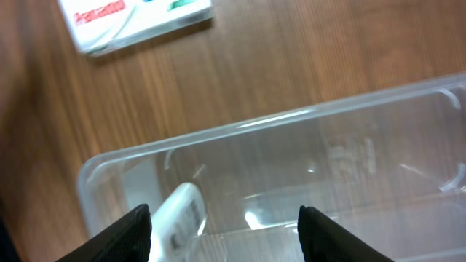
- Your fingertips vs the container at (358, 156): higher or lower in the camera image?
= Lower.
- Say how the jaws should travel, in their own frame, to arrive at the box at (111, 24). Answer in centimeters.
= 10 left; 7 up; 15 forward
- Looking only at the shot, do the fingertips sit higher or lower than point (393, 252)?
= Higher.
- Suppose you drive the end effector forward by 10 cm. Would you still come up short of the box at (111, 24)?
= Yes.
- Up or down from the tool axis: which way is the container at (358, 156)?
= down
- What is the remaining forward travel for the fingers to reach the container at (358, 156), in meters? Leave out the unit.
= 0.13
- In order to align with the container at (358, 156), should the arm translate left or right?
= right
